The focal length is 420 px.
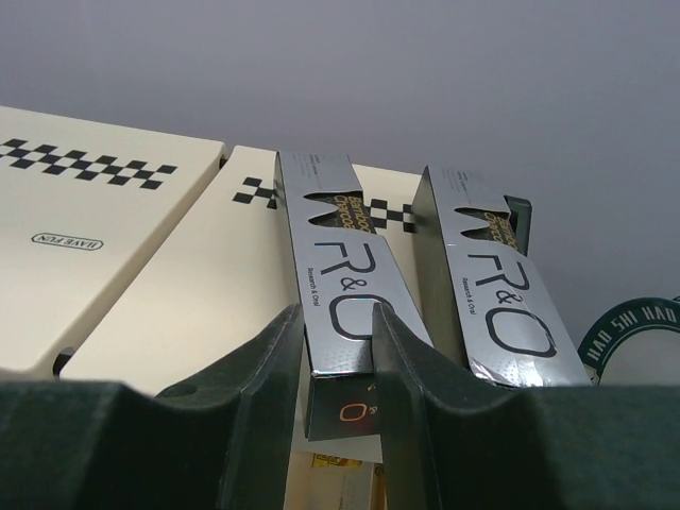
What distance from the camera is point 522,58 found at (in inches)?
14.49

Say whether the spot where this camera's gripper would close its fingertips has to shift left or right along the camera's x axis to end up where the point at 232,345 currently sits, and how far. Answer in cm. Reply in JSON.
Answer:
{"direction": "left", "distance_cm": 4.8}

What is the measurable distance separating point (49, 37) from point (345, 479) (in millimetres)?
480

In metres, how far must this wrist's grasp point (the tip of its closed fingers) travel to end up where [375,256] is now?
0.05

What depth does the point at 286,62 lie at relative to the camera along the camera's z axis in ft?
1.28

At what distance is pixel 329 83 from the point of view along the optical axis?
398 mm

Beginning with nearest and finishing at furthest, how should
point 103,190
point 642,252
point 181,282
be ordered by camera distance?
point 181,282, point 103,190, point 642,252

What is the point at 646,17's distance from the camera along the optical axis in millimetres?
339

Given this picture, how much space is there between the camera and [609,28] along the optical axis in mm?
346

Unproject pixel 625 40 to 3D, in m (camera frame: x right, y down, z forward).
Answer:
(0.242, -0.185, 0.350)

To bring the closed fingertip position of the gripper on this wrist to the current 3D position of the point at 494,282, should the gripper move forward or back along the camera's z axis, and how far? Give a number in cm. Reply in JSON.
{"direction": "forward", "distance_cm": 3.2}

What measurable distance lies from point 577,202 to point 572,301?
0.14 metres

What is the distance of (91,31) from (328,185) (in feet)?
1.06

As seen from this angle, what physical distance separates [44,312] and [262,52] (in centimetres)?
29.9

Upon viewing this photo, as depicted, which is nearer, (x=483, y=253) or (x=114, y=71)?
(x=483, y=253)

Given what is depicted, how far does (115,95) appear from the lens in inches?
16.61

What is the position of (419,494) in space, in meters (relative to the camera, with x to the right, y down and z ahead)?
(0.013, 0.038, 0.066)

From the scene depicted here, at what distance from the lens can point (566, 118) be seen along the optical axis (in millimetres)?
392

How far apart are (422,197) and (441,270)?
9.2cm

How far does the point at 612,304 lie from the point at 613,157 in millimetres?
192

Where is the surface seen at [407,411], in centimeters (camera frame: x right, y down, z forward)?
(1.1, 2.5, 6.7)

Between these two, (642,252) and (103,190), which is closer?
(103,190)

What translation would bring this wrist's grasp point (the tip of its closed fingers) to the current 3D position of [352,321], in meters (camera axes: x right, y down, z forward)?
(0.006, 0.003, 0.003)

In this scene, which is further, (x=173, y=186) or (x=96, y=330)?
(x=173, y=186)

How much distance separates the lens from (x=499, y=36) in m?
0.36

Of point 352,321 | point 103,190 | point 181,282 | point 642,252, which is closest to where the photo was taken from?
point 352,321

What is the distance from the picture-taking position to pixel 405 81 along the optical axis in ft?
1.28
